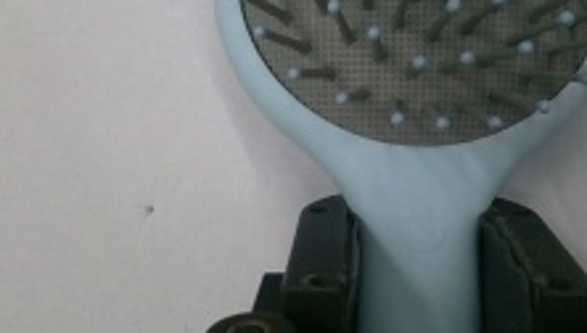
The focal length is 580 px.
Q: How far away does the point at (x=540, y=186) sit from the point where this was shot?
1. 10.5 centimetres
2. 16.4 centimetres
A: 1
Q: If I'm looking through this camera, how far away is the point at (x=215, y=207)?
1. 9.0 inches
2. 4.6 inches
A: 2
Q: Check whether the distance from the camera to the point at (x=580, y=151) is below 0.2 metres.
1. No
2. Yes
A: 2
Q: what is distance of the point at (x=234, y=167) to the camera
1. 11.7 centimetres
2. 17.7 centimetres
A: 1
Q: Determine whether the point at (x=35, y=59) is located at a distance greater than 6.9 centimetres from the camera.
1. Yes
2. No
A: 1
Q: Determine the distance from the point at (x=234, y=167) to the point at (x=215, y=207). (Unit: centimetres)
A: 0.9 centimetres
